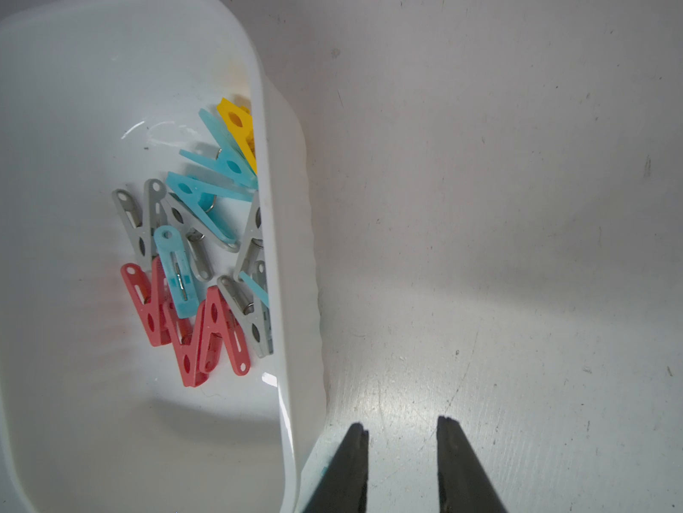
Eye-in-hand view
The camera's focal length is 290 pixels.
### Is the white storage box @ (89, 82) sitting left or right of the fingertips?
Left

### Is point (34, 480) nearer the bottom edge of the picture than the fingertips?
Yes

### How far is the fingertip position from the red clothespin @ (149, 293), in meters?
~0.181 m

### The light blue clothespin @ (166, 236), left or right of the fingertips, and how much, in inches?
5.2 in to the left

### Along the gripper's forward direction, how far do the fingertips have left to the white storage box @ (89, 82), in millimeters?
~122 mm

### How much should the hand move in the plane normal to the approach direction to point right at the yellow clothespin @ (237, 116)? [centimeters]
8.4 cm to the left / 8.4 cm up

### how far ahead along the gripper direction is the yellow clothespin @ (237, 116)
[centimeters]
~12.5 cm

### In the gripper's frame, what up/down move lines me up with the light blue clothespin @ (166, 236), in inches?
0.9 in up

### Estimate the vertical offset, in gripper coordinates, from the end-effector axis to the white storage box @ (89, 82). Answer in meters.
0.100 m up

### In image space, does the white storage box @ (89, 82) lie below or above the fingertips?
Above

